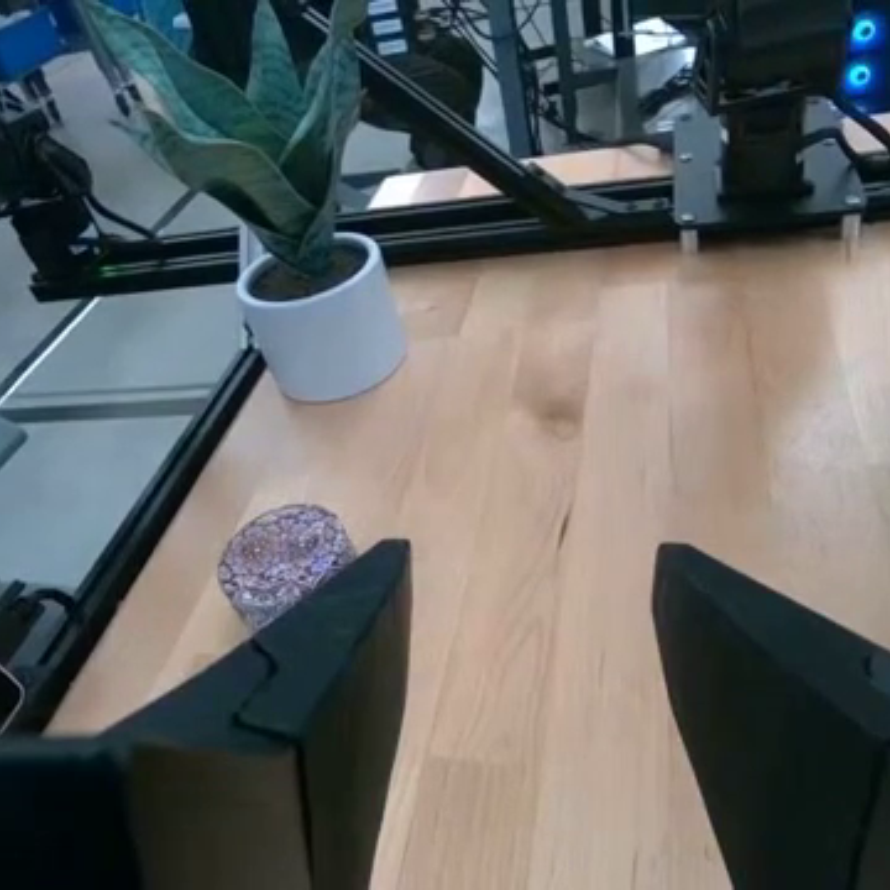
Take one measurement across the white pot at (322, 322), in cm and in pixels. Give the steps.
Actual span ≈ 9.3 cm
Edges: (250, 337), (391, 299)
Span in pixels = √((391 - 250)² + (337 - 299)²) = 146 px
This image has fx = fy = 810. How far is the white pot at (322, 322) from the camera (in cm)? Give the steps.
Distance = focal length · actual span / span in pixels = 810 · 9.3 / 146 = 51.6 cm
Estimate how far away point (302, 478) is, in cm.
47.2
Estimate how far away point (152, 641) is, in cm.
39.9
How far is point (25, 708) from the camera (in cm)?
36.8
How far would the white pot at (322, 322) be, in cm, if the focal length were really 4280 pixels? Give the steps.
Distance = focal length · actual span / span in pixels = 4280 · 9.3 / 146 = 272.6 cm
